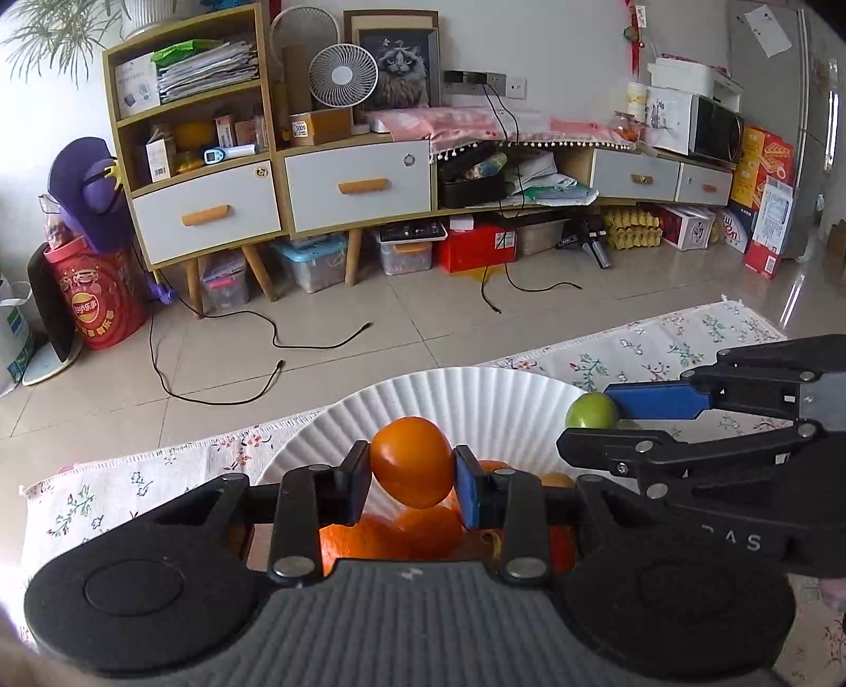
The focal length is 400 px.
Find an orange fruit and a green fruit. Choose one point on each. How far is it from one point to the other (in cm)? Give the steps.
Orange fruit: at (412, 463), depth ≈ 13.4 cm
Green fruit: at (595, 411), depth ≈ 15.5 cm
Offset in the image plane ≈ 7.9 cm
Depth offset = 15.5 − 13.4 = 2.1 cm
Total distance = √(offset in the image plane² + depth offset²) = √(7.9² + 2.1²) = 8.2 cm
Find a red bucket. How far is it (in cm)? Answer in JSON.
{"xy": [107, 304], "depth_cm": 83.9}
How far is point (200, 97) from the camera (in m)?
0.620
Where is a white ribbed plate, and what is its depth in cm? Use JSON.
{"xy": [506, 414], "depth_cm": 20.7}
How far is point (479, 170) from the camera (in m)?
0.912
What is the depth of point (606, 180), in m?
1.037
